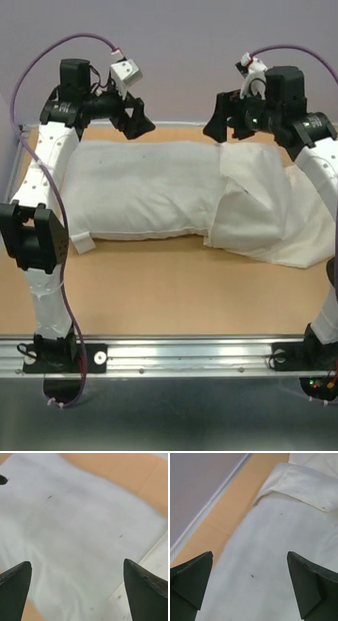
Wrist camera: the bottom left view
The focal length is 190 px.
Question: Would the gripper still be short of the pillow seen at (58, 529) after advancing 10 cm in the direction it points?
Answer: yep

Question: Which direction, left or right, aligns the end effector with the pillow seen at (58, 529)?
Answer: left

